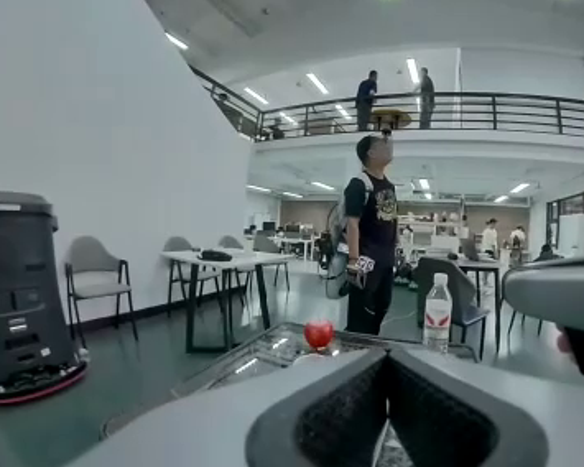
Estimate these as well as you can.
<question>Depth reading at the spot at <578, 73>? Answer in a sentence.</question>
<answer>The depth at the spot at <578, 73> is 7.1 ft.</answer>
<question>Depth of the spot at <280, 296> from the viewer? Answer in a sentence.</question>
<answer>The distance between the lens and the spot at <280, 296> is 11.1 ft.</answer>
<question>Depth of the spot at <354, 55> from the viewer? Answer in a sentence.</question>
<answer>Looking through the camera, the spot at <354, 55> is about 15.8 ft away.</answer>
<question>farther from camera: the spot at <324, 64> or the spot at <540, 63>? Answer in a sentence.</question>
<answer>Between the spot at <324, 64> and the spot at <540, 63>, the greater distance from the camera belongs to the spot at <324, 64>.</answer>
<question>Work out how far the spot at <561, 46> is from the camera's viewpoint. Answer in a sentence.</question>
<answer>In camera coordinates, the spot at <561, 46> has a depth of 7.0 ft.</answer>
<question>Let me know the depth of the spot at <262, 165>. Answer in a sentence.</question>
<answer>The spot at <262, 165> is at a depth of 19.7 ft.</answer>
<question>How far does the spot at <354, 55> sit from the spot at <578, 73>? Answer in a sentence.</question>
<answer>The segment joining the spot at <578, 73> and the spot at <354, 55> has a length of 16.1 ft.</answer>
